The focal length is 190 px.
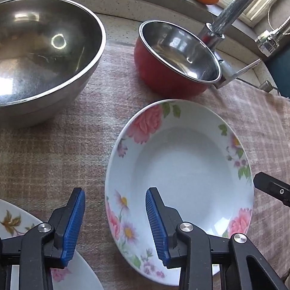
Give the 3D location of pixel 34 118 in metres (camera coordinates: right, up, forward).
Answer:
(-0.074, 0.018, 0.107)

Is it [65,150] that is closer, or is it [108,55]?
[65,150]

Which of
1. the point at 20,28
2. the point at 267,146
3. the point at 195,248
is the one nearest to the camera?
the point at 195,248

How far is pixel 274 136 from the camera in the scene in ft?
1.103

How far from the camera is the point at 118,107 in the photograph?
189mm

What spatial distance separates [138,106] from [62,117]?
0.269 feet

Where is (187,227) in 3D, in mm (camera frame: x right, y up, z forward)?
(21, -38, 79)

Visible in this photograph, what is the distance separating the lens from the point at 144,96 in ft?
0.690

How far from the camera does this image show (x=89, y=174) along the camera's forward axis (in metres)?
0.153

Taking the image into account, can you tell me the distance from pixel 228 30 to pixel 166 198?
44.8 cm

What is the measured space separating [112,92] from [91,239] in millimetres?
149

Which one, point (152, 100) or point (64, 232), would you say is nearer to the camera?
point (64, 232)

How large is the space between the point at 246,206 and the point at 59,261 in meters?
0.203

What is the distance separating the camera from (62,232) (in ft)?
0.229

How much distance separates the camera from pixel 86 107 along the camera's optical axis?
0.174 m

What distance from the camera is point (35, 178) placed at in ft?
0.433

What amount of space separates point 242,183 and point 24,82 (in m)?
0.250

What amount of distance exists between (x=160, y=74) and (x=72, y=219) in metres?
0.154

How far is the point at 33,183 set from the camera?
0.130 m

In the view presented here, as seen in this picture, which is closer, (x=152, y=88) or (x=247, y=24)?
(x=152, y=88)

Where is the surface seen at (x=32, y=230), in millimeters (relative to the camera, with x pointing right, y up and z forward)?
(-49, -40, 66)

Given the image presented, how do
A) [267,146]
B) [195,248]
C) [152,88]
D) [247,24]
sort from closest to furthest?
[195,248] → [152,88] → [267,146] → [247,24]

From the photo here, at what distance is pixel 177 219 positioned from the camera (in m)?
0.089
